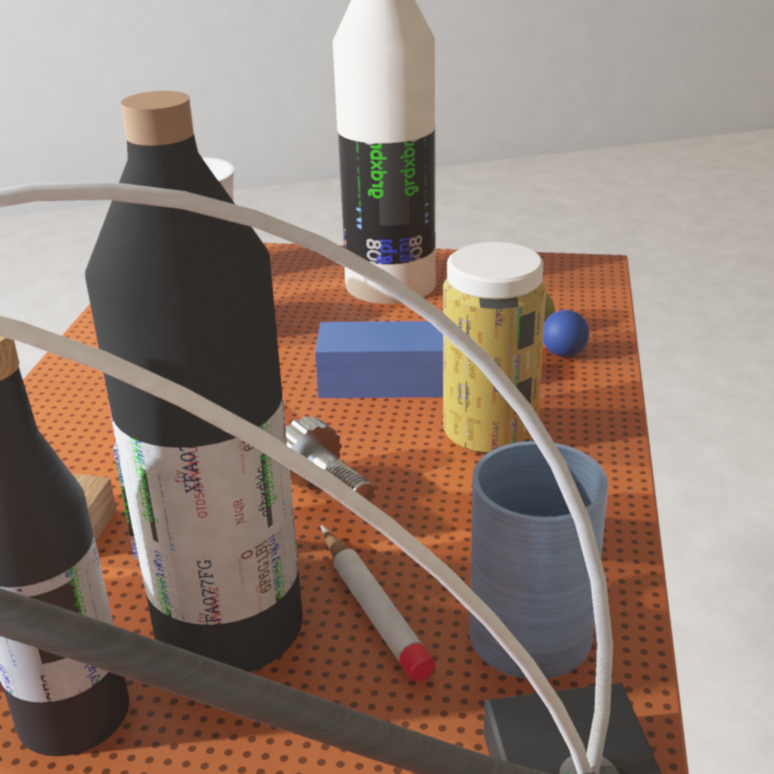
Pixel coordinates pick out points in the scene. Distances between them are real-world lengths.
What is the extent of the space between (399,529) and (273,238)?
2651mm

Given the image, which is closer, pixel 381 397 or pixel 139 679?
pixel 139 679

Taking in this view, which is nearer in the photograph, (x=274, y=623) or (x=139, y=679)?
(x=139, y=679)

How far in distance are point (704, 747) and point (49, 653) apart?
1.134 metres

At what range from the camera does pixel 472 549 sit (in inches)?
22.27

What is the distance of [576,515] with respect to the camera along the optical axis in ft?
1.523

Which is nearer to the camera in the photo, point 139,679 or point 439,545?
point 139,679

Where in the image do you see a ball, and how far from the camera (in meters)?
(566,333), 0.858 meters

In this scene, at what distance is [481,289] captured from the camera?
2.270ft

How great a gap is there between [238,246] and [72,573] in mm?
173

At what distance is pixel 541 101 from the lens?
3.438 m

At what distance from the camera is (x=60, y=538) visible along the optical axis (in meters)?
0.478

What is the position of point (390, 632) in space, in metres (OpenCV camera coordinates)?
(0.002, 0.139, 0.588)

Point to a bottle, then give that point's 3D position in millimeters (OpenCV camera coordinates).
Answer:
(224, 351), at (-75, -16, 483)

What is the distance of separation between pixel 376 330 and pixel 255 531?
0.331m

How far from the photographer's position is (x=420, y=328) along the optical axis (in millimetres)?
844

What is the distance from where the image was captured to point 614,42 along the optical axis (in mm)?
3401

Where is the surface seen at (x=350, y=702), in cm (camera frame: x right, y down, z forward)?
(-2.0, 17.1, 56.3)

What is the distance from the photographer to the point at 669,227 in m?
2.954
